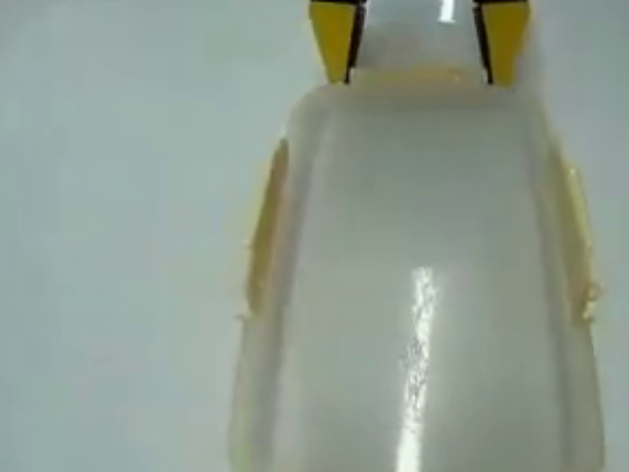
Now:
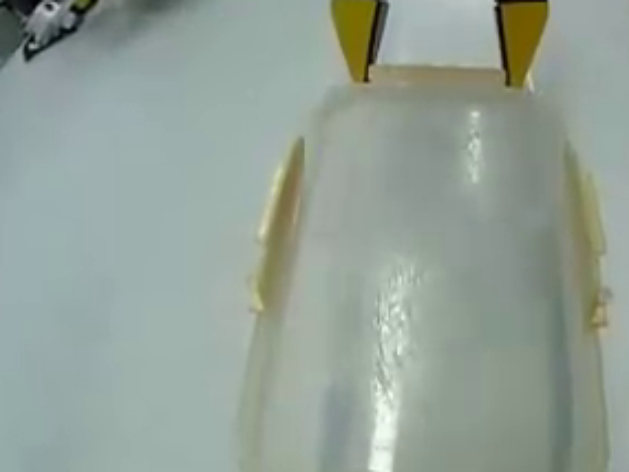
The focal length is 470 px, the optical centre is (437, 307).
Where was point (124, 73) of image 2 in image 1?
out of view
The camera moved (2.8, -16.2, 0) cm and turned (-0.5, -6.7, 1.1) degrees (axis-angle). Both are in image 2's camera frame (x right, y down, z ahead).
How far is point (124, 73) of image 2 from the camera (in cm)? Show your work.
Match in image 1: out of view, so can't triangulate
Depth by eye ≈ 40.9 cm
